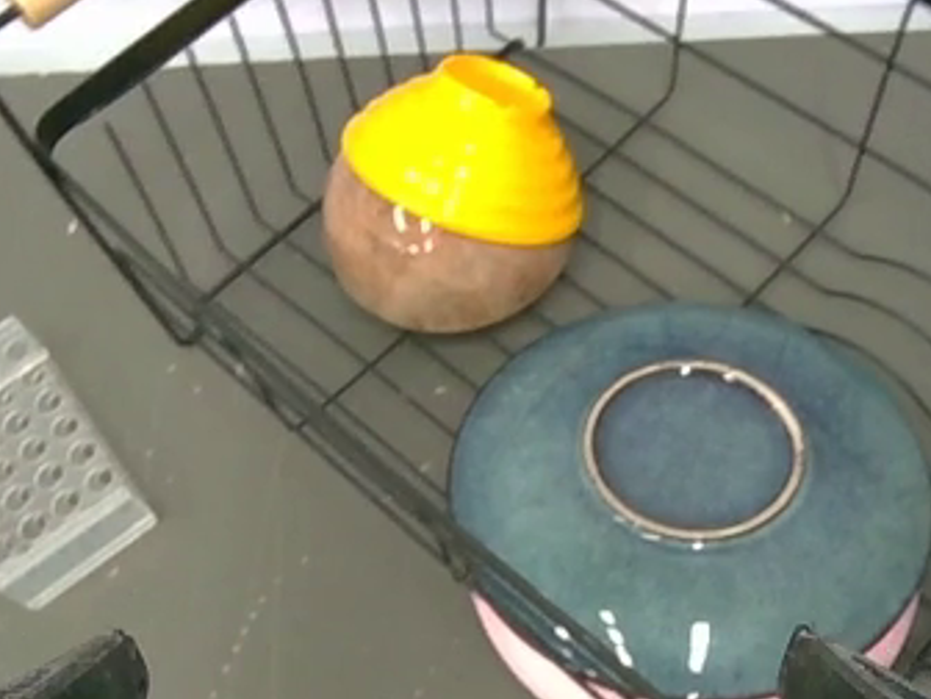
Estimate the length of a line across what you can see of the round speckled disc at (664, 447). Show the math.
Real size ≈ 19.9 cm
Edge pixels: (541, 342), (883, 633)
Apparent size = √((883 - 541)² + (633 - 342)²) = 449 px
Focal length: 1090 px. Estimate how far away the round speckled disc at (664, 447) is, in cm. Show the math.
Depth = focal length · real size / apparent size = 1090 · 19.9 / 449 = 48.3 cm
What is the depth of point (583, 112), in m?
0.610
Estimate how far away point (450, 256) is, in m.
0.508
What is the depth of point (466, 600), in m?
0.512
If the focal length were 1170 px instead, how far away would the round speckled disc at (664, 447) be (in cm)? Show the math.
Depth = focal length · real size / apparent size = 1170 · 19.9 / 449 = 51.9 cm
